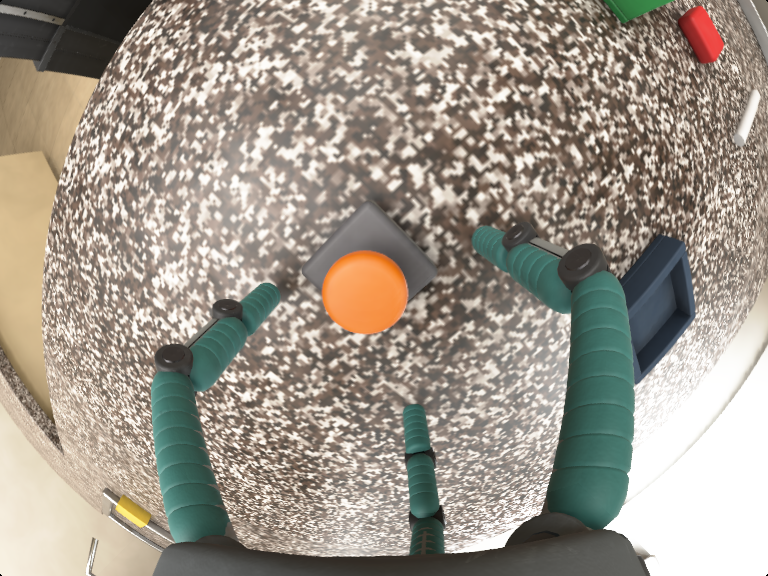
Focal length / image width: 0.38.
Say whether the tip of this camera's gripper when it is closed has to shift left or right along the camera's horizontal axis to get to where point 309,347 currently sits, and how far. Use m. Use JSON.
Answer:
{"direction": "left", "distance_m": 0.052}

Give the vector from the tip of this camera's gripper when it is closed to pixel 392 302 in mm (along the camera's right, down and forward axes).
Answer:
(1, -15, -49)

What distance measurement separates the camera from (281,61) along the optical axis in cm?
12.1

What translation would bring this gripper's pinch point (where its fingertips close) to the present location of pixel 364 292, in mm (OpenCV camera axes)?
(-11, -19, -51)

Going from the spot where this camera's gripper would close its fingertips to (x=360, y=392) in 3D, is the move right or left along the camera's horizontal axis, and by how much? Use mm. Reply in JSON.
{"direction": "left", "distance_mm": 20}

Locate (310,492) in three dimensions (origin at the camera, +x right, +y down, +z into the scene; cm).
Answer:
(-8.2, 22.7, 25.7)

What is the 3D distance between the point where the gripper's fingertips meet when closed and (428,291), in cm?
3.1

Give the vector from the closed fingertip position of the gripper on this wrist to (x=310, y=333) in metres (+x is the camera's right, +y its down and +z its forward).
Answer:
(-0.050, 0.008, 0.016)

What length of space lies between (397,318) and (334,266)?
0.03 metres

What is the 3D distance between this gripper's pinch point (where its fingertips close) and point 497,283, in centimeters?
7.2

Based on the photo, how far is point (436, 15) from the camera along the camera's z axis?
0.11 m

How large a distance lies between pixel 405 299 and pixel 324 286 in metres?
0.03

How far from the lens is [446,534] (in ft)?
1.02

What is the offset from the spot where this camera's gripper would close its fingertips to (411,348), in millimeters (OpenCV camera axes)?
(15, 18, 20)

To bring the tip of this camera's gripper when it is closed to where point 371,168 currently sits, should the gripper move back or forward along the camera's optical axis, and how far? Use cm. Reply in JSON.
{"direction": "back", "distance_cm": 2.0}

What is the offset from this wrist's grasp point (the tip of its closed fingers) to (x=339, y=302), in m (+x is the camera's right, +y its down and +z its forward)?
(-0.021, -0.015, -0.049)

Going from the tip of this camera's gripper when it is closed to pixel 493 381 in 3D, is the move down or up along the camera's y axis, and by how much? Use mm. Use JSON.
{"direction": "down", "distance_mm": 49}

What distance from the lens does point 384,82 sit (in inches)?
5.03

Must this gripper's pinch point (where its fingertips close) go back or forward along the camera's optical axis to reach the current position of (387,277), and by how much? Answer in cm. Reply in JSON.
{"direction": "back", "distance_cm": 5.3}

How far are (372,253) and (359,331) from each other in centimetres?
3.4
